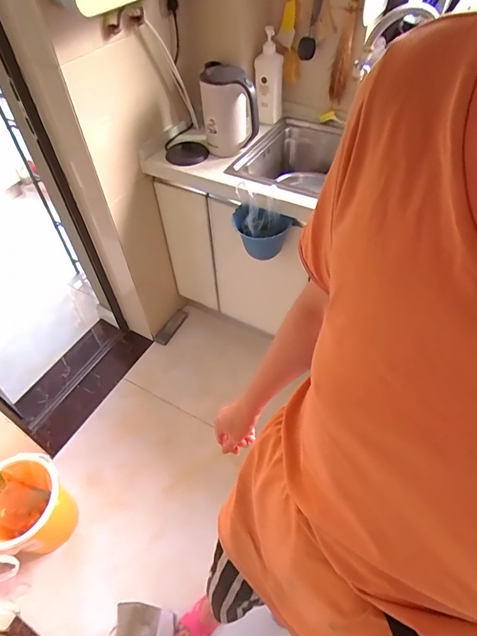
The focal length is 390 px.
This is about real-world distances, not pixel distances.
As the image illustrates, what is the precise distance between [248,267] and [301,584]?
1337 mm

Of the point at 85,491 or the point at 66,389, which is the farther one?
the point at 66,389

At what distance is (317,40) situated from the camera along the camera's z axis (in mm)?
1300

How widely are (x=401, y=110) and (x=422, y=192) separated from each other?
0.054m

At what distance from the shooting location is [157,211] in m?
1.490

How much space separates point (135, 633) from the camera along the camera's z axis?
1.024m

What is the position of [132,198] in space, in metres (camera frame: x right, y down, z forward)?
(-0.372, -0.418, 1.365)

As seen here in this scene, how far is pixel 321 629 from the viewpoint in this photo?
1.340 feet

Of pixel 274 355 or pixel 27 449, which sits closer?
pixel 274 355

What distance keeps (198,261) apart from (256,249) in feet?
2.061

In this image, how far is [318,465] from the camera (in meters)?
0.327

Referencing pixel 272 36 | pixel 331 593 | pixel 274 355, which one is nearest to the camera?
pixel 331 593

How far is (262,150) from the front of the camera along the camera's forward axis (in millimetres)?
1338

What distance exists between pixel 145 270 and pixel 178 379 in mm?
511

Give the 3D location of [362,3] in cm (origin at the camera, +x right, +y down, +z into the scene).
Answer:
(36.8, -93.6, 116.0)

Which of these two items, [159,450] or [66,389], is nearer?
[159,450]

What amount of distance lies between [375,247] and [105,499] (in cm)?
136.4

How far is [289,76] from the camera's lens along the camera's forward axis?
4.479 ft

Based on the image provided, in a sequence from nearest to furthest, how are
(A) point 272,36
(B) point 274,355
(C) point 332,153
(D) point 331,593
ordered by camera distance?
(D) point 331,593 → (B) point 274,355 → (A) point 272,36 → (C) point 332,153

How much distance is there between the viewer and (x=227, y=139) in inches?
49.09

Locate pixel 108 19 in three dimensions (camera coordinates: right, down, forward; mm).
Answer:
(-338, -775, 1013)

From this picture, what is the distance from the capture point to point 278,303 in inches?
72.20

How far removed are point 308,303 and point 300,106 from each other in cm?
120.5
